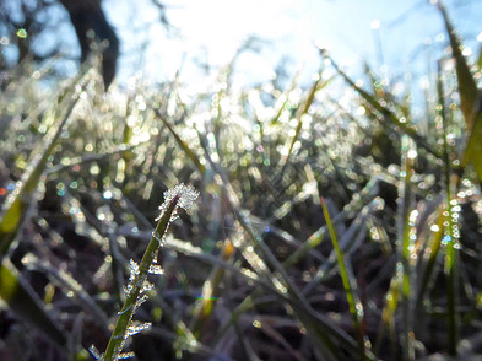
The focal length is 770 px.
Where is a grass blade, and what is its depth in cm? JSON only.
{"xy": [26, 189], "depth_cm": 16.4}
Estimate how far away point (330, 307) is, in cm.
21.5
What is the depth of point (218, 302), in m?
0.190
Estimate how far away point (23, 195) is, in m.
0.163
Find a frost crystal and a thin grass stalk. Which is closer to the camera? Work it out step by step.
Frost crystal: pixel (182, 198), depth ≈ 10.4 cm
Thin grass stalk: pixel (448, 224), depth ≈ 15.4 cm
Comparison: 10.4 < 15.4
Answer: frost crystal
